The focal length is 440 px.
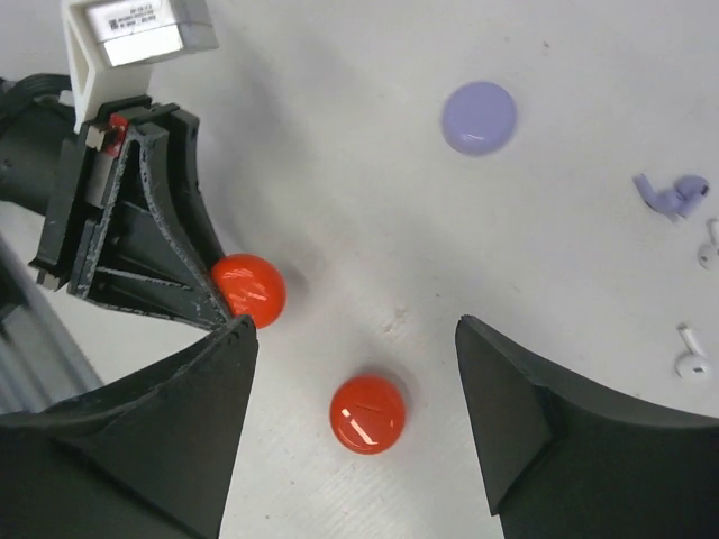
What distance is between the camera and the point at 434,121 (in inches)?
12.40

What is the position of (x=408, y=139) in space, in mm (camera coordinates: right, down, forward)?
(34, -96, 316)

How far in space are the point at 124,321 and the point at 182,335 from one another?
0.172ft

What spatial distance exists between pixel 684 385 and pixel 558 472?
0.247 m

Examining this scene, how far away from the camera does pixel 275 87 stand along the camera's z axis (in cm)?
34.3

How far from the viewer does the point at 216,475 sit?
108mm

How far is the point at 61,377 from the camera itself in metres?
0.344

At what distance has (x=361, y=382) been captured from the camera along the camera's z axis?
0.918ft

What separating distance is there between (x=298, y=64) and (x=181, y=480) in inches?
12.93

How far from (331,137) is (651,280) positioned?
0.777ft

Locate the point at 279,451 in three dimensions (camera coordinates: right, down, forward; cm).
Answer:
(-5.6, 12.3, 29.9)

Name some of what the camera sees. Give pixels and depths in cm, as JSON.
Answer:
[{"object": "small lilac stemmed plastic earbud", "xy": [672, 195], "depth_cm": 26.9}]

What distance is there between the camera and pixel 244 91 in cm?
34.8

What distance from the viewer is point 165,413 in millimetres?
80

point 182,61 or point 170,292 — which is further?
point 182,61

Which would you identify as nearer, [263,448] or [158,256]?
[158,256]

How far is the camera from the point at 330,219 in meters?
0.318

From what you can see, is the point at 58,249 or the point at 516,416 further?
the point at 58,249
